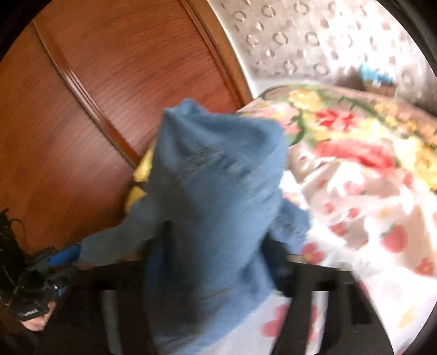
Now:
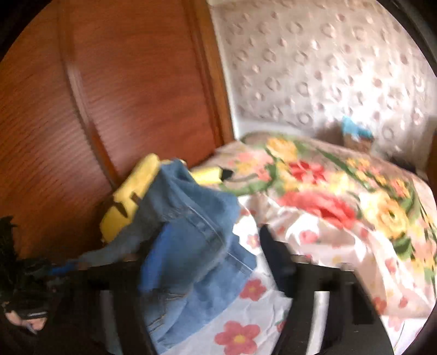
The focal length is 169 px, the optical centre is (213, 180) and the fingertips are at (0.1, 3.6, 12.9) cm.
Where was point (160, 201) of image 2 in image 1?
[173, 150]
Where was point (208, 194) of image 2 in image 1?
[240, 125]
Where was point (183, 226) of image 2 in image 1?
[208, 178]
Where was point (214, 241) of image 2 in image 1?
[257, 192]
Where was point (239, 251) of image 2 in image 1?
[288, 207]
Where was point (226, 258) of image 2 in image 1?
[276, 218]
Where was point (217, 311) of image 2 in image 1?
[264, 296]
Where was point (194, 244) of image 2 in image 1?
[231, 200]
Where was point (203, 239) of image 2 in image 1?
[242, 192]
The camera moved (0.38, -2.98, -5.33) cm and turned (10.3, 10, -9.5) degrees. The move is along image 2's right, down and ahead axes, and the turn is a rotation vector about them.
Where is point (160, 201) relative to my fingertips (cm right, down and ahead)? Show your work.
In image 1: (173, 150)
Lens distortion: small
Corrected for the turn = (173, 150) rotated by (-10.3, -10, 9.5) degrees = (145, 171)
Shift in y = 171 − 201 = -30 px
Pixels from centre = 171 − 180 = -9 px
Depth = (focal length × move down − pixels from centre × move ahead) ÷ shift = (169 × (-2.98) − (-9) × (-5.33)) ÷ (-30) = (-503.62 − 47.97) ÷ (-30) = -551.59 ÷ (-30) = 18.4 cm
Right of the camera ≈ -6.1 cm
Down from the camera ≈ 2.3 cm
From the fingertips = (right, down, depth) − fingertips = (-6.1, 2.3, 18.4) − (0.1, 3.6, 12.9) = (-6.2, -1.3, 5.5) cm
Would closing now pinch that exact spot? no
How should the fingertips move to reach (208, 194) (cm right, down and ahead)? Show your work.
In image 1: (240, 125)
Lens distortion: small
Corrected for the turn = (240, 125) rotated by (-10.3, -10, 9.5) degrees = (216, 160)
Shift in y = 160 − 194 = -34 px
Pixels from centre = 160 − 180 = -20 px
Depth = (focal length × move down − pixels from centre × move ahead) ÷ shift = (169 × (-2.98) − (-20) × (-5.33)) ÷ (-34) = (-503.62 − 106.6) ÷ (-34) = -610.22 ÷ (-34) = 17.9 cm
Right of the camera = (x − centre x) × depth ÷ focal length = (208 − 213) × 17.9 ÷ 169 = -0.5 cm
Down from the camera = (y − centre y) × depth ÷ focal length = (194 − 180) × 17.9 ÷ 169 = 1.5 cm
From the fingertips = (right, down, depth) − fingertips = (-0.5, 1.5, 17.9) − (0.1, 3.6, 12.9) = (-0.6, -2.1, 5.0) cm
Would closing now pinch that exact spot? no
